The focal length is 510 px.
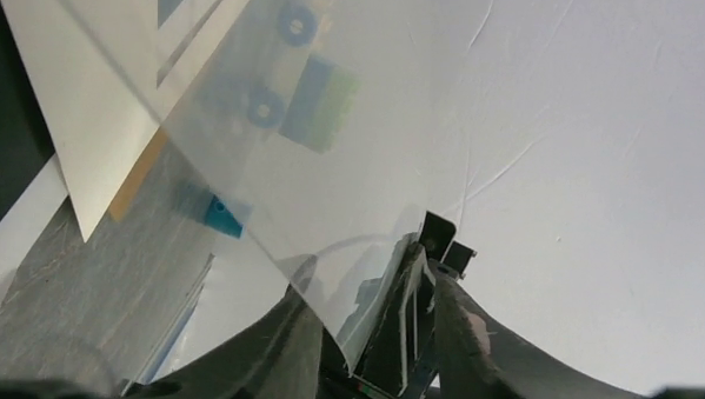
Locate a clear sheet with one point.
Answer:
[371,94]

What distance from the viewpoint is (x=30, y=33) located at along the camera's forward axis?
0.10m

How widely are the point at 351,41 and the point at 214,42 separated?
12.55 inches

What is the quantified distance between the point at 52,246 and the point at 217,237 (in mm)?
462

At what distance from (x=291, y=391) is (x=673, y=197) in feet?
2.00

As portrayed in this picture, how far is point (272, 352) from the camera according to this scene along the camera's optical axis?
0.09 metres

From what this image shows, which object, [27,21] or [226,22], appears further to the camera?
[226,22]

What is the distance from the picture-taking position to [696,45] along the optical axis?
51.3 centimetres

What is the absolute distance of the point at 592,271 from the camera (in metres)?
0.60

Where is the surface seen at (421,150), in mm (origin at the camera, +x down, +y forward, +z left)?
(-54, 560, -77)

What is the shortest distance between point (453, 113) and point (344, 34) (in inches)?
5.52

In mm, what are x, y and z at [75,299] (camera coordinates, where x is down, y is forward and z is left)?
(38, 196, 104)

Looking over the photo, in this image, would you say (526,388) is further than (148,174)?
No

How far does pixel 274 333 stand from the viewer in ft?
0.32

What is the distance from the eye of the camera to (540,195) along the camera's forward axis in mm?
573

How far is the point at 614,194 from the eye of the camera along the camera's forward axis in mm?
568

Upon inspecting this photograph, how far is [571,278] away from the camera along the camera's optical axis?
1.985 ft

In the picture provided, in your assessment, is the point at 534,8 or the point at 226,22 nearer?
the point at 226,22
